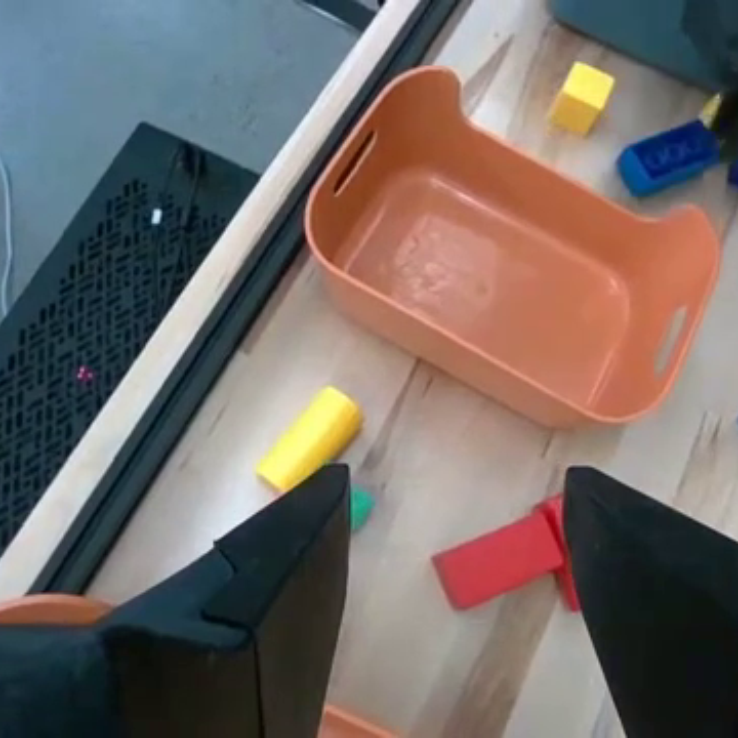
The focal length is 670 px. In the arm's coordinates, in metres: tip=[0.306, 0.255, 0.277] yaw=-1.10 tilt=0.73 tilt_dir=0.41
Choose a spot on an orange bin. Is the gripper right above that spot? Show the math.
Orange bin: at (540, 290)
Spot straight below the gripper: (392, 596)
Gap right in the image ≈ 0.094 m
Gap up in the image ≈ 0.184 m
Image right, in the arm's axes = (cos(yaw), sin(yaw)) = (cos(-1.10), sin(-1.10)) = (0.454, -0.891)
Image up, in the arm's axes = (-sin(yaw), cos(yaw)) = (0.891, 0.454)
Move = gap right * image right + gap up * image up = 0.094 * (0.454, -0.891) + 0.184 * (0.891, 0.454) = (0.207, 0.000) m
Target = tip + move = (0.306, 0.255) + (0.207, 0.000) = (0.513, 0.255) m
Distance to move = sqrt(0.207^2 + 0.000^2) = 0.207 m
Lined up (within 0.02 m)? 0.207 >= 0.02, so no
